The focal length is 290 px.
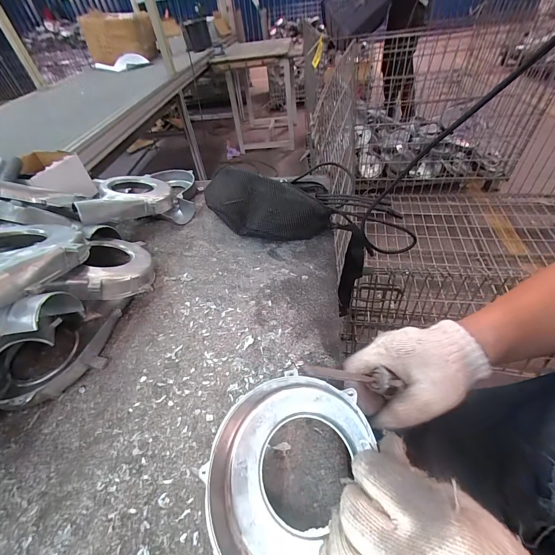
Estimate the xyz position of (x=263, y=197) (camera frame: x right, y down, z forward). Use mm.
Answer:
(-26, -149, 546)

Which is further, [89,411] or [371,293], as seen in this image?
[371,293]

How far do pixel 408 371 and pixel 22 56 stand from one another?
2.14 meters

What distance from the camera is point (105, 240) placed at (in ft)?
1.60

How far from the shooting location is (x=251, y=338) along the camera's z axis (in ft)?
1.28

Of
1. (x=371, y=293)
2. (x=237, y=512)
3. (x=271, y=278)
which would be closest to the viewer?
(x=237, y=512)

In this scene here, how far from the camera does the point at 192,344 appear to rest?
39.3cm

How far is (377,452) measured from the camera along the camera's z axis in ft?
0.69

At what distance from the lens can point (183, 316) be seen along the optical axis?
428 millimetres

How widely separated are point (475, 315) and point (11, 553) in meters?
0.51

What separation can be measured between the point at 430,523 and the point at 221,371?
254 millimetres

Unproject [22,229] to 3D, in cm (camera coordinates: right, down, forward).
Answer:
(-35.4, -6.7, 40.6)

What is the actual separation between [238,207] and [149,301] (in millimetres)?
230

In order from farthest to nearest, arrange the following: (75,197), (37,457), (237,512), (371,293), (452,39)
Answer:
(452,39) → (371,293) → (75,197) → (37,457) → (237,512)

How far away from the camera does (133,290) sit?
0.43 meters

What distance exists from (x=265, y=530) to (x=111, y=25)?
2.67 m

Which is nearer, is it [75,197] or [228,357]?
[228,357]

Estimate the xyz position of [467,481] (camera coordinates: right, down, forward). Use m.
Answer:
(0.194, 0.209, 0.300)

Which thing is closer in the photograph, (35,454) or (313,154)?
(35,454)

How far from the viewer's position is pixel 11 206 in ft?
1.44

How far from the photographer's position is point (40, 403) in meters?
0.35

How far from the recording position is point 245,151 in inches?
99.72

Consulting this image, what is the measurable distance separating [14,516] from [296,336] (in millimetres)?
329
